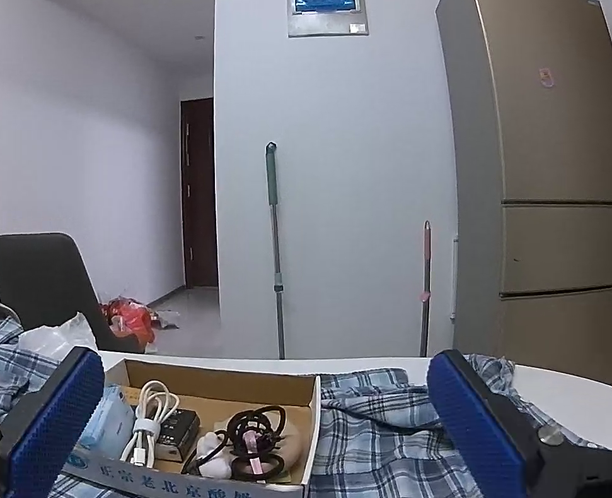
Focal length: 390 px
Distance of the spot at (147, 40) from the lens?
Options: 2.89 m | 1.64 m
2.89 m
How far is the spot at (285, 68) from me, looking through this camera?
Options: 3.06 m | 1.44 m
1.44 m
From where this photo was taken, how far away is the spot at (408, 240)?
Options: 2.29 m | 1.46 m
1.46 m
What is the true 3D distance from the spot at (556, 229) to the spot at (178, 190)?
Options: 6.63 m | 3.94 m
3.94 m
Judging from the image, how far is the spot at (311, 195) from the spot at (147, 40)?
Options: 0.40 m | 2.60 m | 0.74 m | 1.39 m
2.60 m
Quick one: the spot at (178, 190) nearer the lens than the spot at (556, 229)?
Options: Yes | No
No
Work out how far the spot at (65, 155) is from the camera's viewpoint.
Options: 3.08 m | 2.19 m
2.19 m
